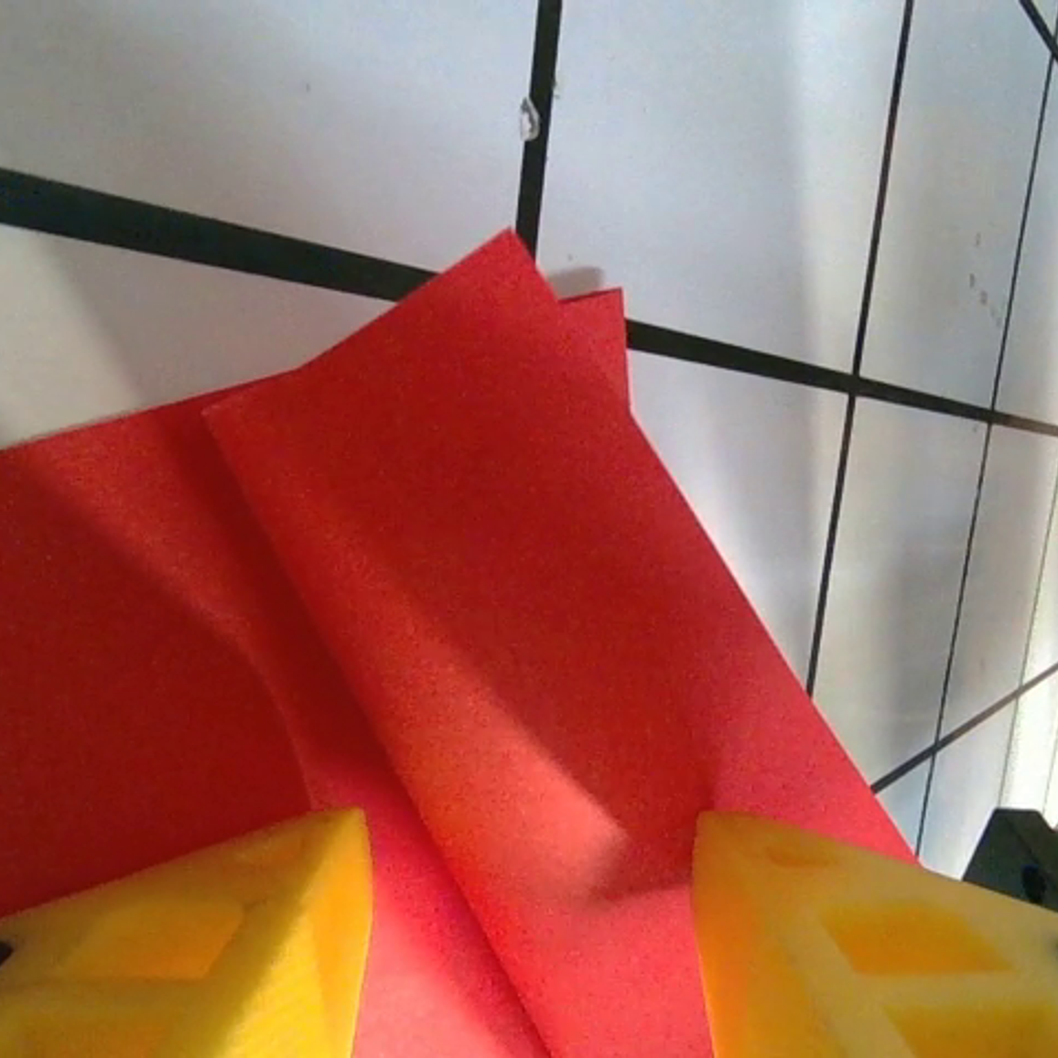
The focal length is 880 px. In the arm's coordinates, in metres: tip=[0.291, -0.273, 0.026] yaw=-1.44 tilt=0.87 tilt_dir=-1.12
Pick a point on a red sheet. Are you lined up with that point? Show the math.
Red sheet: pixel (80, 682)
Spot straight below the gripper: (527, 851)
Gap right in the picture: about -0.038 m
Gap up in the picture: about 0.026 m
Picture right, in the arm's axes = (cos(yaw), sin(yaw)) = (cos(-1.44), sin(-1.44)) = (0.130, -0.991)
Picture up, in the arm's axes = (-sin(yaw), cos(yaw)) = (0.991, 0.130)
Move = gap right * picture right + gap up * picture up = -0.038 * (0.130, -0.991) + 0.026 * (0.991, 0.130) = (0.021, 0.041) m
Target = tip + move = (0.291, -0.273) + (0.021, 0.041) = (0.312, -0.232) m
Length of the move = sqrt(0.021^2 + 0.041^2) = 0.046 m
Lined up (within 0.02 m)? 0.046 >= 0.02, so no
